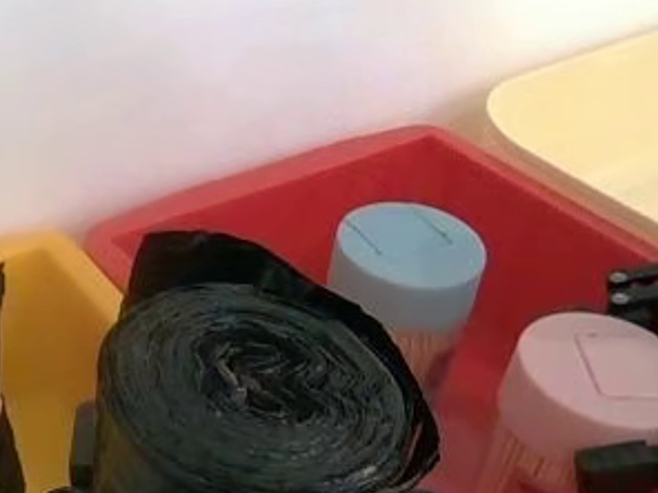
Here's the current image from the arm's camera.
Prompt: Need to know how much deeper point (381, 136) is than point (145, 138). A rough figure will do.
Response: Approx. 0.09 m.

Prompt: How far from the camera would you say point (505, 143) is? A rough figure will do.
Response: Approx. 0.41 m.

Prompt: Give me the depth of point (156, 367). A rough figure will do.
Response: Approx. 0.12 m.

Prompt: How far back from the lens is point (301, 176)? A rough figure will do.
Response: Approx. 0.37 m.

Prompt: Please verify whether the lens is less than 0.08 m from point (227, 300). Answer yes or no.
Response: No.

